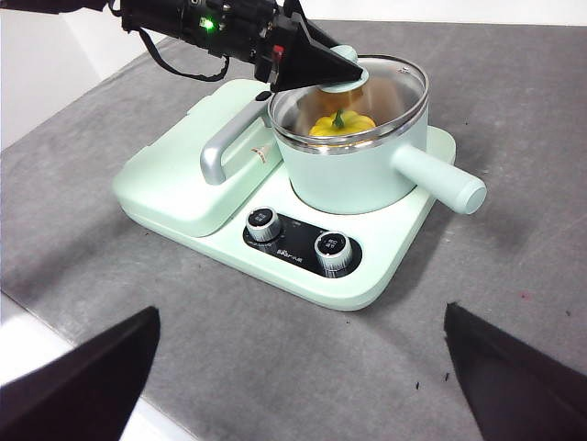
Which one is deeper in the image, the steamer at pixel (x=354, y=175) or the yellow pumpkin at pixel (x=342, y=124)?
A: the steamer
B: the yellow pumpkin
B
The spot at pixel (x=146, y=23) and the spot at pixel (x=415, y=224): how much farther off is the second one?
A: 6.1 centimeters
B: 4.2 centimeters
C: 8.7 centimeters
A
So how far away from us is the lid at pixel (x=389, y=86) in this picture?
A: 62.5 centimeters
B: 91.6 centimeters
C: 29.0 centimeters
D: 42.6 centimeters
D
